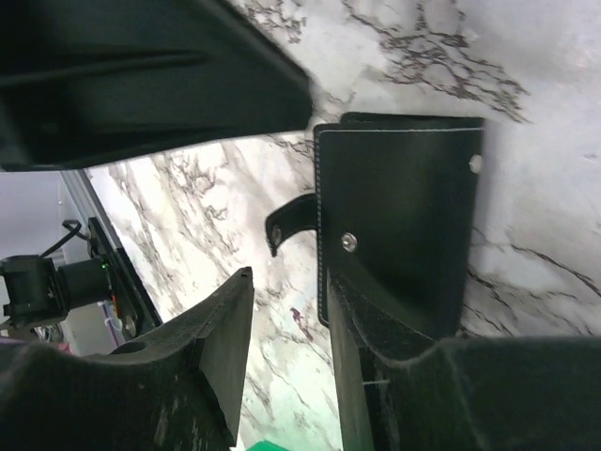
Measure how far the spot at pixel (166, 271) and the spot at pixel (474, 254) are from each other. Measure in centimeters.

Roughly 33 cm in a straight line.

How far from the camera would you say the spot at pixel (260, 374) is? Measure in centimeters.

Close to 29 cm.

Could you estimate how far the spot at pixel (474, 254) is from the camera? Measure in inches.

Looks like 6 in.

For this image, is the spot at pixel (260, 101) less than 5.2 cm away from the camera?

no

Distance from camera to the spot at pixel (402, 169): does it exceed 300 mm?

no

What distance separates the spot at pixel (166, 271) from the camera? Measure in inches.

The spot at pixel (166, 271) sits about 16 in away.

